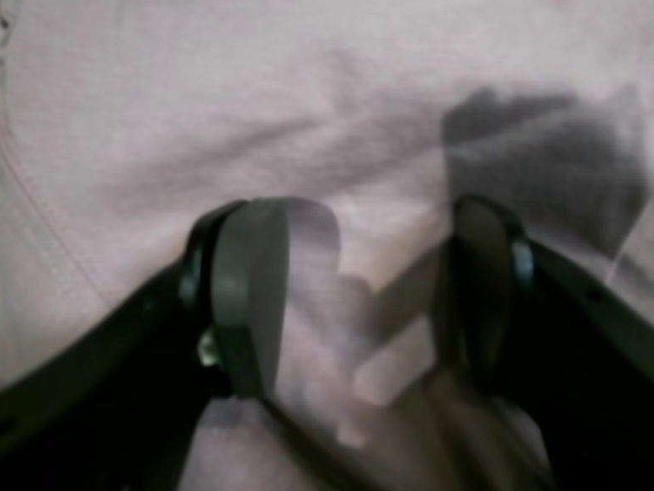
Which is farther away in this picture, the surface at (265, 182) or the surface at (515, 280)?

The surface at (265, 182)

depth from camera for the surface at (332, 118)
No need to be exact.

0.11 m

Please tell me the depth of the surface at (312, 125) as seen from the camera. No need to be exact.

0.12 m

